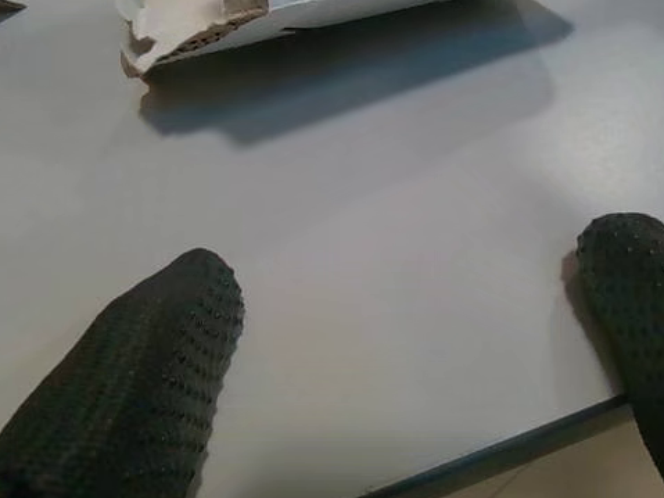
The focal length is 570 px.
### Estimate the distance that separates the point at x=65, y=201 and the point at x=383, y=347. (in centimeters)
7.7 centimeters

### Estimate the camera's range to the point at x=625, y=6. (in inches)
6.3 inches

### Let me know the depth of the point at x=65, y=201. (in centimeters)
12.5 centimeters

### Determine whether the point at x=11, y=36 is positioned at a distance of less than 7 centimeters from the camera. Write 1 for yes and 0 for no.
0

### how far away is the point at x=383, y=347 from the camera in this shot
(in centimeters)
9.8 centimeters

